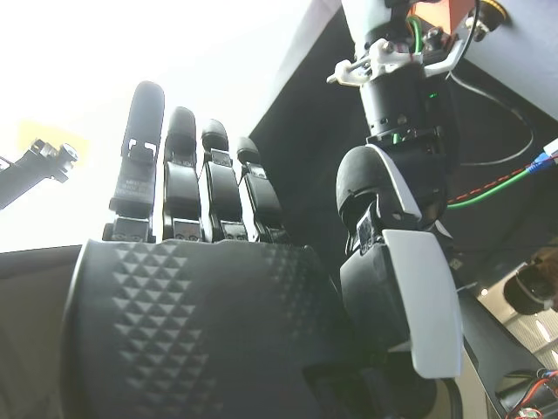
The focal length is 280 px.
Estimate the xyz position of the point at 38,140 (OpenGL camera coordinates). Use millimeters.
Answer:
(-246, 78, -268)

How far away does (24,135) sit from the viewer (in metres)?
0.267

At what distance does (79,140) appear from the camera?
30.2cm

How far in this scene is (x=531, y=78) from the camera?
1.491ft

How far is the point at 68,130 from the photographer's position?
0.290 m

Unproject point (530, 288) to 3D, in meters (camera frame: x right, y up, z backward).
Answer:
(0.790, -0.224, -0.841)

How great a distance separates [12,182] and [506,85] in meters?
0.788

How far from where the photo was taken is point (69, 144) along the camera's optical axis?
29.5 centimetres

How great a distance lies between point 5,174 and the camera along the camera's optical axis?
0.257 metres

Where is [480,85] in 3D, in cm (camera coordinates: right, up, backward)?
(41.0, 27.3, -54.9)

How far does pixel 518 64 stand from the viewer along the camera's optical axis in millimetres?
448

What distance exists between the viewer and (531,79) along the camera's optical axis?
1.505 feet

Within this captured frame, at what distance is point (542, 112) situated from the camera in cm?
51.6

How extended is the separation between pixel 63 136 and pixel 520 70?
69.3cm
